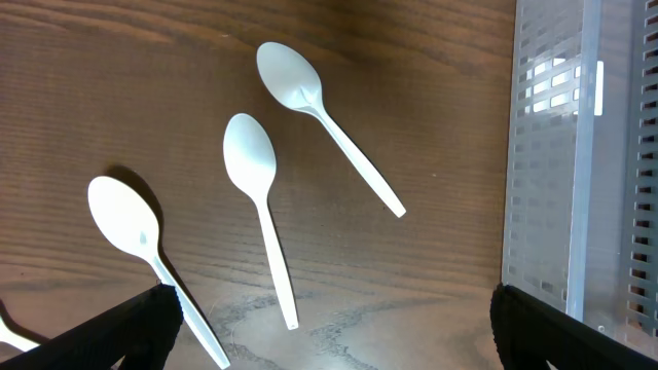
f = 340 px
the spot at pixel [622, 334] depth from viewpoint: 28 cm
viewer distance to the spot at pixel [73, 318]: 24 cm
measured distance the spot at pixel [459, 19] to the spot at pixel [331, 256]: 21 cm
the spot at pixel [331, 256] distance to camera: 26 cm
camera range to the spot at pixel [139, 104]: 25 cm
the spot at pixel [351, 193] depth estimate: 26 cm
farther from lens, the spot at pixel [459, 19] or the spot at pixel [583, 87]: the spot at pixel [459, 19]
